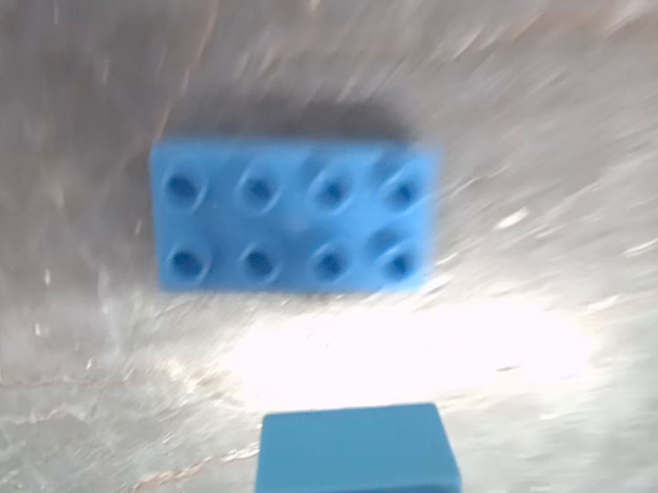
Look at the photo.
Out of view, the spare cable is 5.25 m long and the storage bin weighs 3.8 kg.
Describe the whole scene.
A blue toy brick with two rows of round studs lies on a grey, marbled surface. A bright patch of light reflects off the surface, and a plain blue shape, probably part of the gripper, shows at the bottom edge. The picture is somewhat blurry.
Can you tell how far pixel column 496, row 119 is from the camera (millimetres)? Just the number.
141
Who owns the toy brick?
I can't tell from the photo who owns the toy brick.
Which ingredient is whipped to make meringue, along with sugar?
Egg whites
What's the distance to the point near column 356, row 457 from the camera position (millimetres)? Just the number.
86
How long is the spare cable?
The spare cable is 5.25 m long.
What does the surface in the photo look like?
It is a grey, marbled, stone-like surface with a shiny finish.
